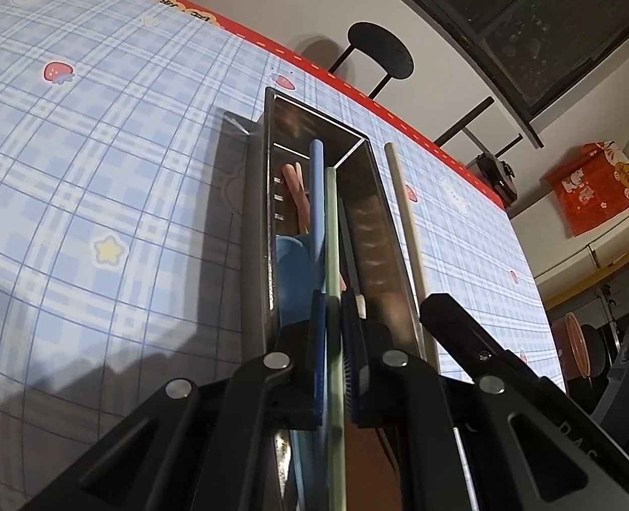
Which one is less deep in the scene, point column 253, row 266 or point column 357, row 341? point column 357, row 341
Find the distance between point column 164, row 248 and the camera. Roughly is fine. 15 cm
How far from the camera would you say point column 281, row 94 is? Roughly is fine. 20 cm
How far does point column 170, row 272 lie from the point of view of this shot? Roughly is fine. 14 cm
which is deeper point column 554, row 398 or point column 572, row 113 point column 572, row 113
